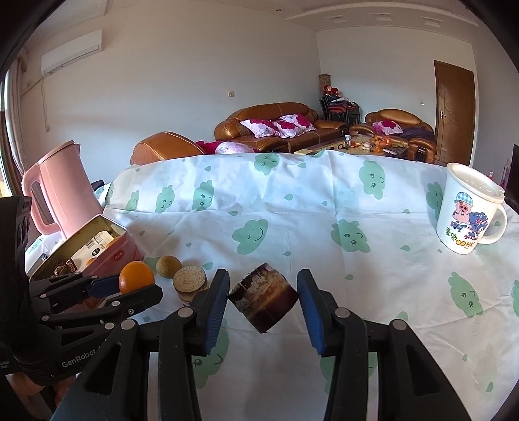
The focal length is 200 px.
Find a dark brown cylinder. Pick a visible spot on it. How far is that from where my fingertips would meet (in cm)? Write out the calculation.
Where the fingertips would meet: at (263, 277), depth ≈ 12.9 cm
Dark brown cylinder: at (263, 301), depth ≈ 10.1 cm
Forward = object depth - fingertip depth = 10.1 - 12.9 = -2.8 cm
Right of the fingertips ≈ 0.0 cm
Down from the fingertips ≈ 0.6 cm
Straight-line distance = sqrt(forward^2 + right^2 + down^2) = sqrt((-2.8)^2 + 0.0^2 + 0.6^2) = 2.9 cm
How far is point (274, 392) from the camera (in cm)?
10.2
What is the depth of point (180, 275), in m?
0.17
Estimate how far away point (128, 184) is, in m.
0.39
